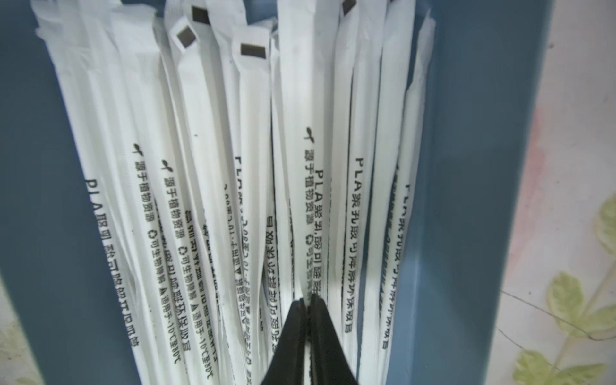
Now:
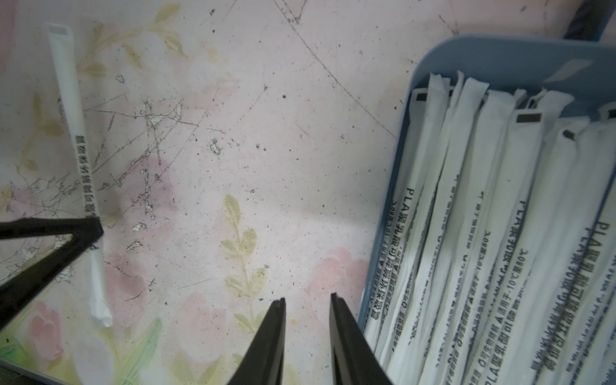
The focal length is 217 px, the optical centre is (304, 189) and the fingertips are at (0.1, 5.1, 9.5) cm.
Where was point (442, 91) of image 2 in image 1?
[60, 23]
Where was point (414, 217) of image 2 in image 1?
[112, 215]
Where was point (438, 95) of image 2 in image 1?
[57, 30]
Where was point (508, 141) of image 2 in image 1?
[180, 79]
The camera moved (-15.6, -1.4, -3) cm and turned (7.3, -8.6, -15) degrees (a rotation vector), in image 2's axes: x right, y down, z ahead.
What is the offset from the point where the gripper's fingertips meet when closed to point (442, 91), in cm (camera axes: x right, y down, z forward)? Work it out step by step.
Match in image 1: (60, 23)
Lens distortion: small
Corrected for the turn = (60, 23) rotated by (-7.3, 8.6, 15) degrees = (175, 38)
Parallax in x = 175 - 442 = -267 px
Pixels from centre = 175 - 304 = -129 px
Depth = (focal length × move right - pixels from centre × move ahead) / parallax = (217 × (-15.6) - (-129) × (-3)) / (-267) = (-3385.2 - 387) / (-267) = -3772.2 / (-267) = 14.1 cm
Right of the camera ≈ 8.9 cm
Down from the camera ≈ -6.0 cm
Offset = (right, down, depth) - fingertips = (8.9, -6.0, 14.1) - (0.1, 5.1, 9.5) = (8.8, -11.1, 4.6) cm
Would closing now pinch that exact spot? no
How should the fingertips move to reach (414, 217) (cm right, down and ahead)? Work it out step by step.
Match in image 1: (112, 215)
Lens distortion: small
Corrected for the turn = (112, 215) rotated by (-7.3, 8.6, 15) degrees = (159, 197)
Parallax in x = 159 - 414 = -255 px
Pixels from centre = 159 - 304 = -145 px
Depth = (focal length × move right - pixels from centre × move ahead) / parallax = (217 × (-15.6) - (-145) × (-3)) / (-255) = (-3385.2 - 435) / (-255) = -3820.2 / (-255) = 15.0 cm
Right of the camera ≈ 7.7 cm
Down from the camera ≈ 1.8 cm
Offset = (right, down, depth) - fingertips = (7.7, 1.8, 15.0) - (0.1, 5.1, 9.5) = (7.6, -3.3, 5.5) cm
Would closing now pinch that exact spot? no
